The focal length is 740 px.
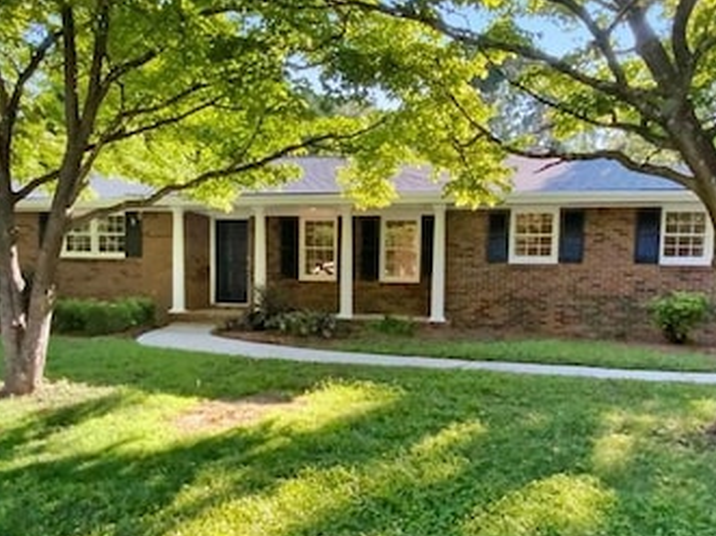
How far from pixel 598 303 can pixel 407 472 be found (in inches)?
356

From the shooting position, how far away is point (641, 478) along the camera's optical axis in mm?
4917

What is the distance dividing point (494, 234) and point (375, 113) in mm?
6033

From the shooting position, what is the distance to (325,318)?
12914mm

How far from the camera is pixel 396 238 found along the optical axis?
14829 millimetres

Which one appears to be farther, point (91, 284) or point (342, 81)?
point (91, 284)

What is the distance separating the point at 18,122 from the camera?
30.3ft

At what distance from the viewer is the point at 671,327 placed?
11925 millimetres

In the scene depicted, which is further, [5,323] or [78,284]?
[78,284]

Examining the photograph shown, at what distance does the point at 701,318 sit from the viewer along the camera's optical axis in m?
11.9

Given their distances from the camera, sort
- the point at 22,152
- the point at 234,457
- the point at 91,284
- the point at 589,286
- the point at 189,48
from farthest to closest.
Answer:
1. the point at 91,284
2. the point at 589,286
3. the point at 22,152
4. the point at 189,48
5. the point at 234,457

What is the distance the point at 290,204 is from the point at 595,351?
633 centimetres

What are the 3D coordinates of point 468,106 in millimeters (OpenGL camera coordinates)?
(1124, 1592, -7666)

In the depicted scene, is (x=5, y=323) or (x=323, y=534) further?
(x=5, y=323)

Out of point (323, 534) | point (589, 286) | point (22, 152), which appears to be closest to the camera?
point (323, 534)

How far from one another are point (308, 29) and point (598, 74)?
3114mm

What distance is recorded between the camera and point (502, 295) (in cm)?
1375

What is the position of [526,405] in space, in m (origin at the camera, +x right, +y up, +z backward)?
(1.68, -1.38, -7.17)

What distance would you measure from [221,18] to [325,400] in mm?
3714

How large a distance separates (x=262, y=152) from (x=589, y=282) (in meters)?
7.09

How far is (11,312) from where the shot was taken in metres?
7.91

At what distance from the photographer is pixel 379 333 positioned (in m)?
12.8

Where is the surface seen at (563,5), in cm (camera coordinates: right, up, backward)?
(141, 177, -525)
